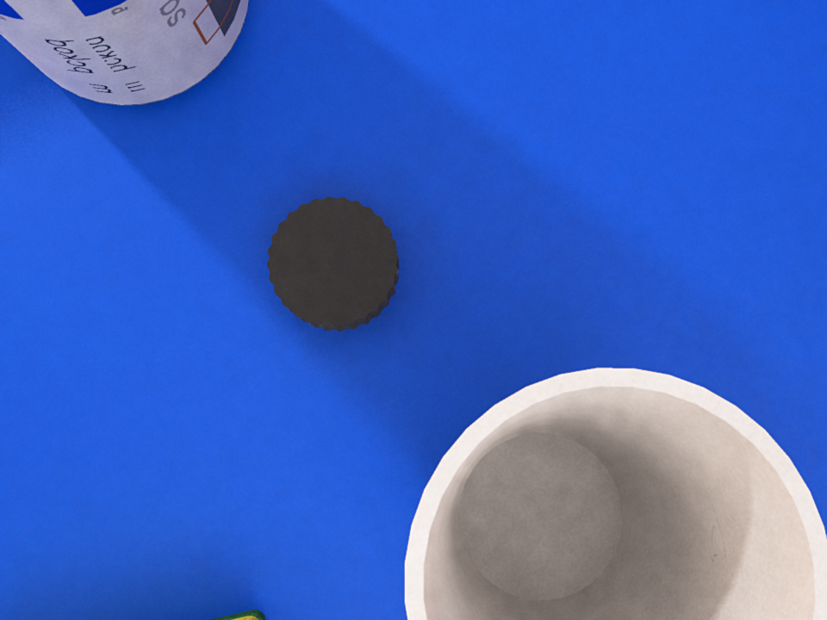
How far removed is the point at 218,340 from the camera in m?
0.238

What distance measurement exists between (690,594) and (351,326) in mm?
103

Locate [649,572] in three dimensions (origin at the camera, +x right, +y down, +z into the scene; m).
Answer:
(0.055, 0.061, 0.206)

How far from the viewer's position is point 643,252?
0.241m

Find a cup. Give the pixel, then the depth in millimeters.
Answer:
(616, 511), 230 millimeters

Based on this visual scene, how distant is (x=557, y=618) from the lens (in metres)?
0.214

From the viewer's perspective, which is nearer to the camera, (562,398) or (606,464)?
(562,398)

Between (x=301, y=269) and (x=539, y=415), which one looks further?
(x=301, y=269)

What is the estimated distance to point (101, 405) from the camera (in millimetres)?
236

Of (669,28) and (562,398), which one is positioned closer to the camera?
(562,398)

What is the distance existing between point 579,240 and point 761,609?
0.368 feet

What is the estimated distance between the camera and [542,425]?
21.0 cm

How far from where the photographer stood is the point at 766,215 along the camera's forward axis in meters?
0.242

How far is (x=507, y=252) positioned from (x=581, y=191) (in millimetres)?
27

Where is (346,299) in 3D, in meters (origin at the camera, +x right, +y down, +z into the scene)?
(-0.017, -0.003, 0.224)

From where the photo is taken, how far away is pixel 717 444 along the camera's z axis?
0.518 ft

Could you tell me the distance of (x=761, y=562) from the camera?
0.523ft

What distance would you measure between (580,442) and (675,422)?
0.221ft
